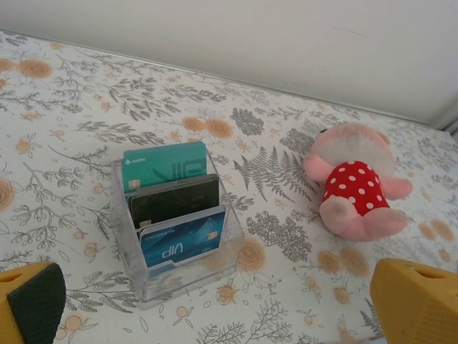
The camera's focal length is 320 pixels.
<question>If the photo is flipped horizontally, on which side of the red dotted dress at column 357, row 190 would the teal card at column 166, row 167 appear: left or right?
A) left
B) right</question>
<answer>B</answer>
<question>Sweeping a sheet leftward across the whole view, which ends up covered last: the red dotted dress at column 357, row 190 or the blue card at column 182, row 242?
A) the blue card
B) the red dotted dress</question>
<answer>A</answer>
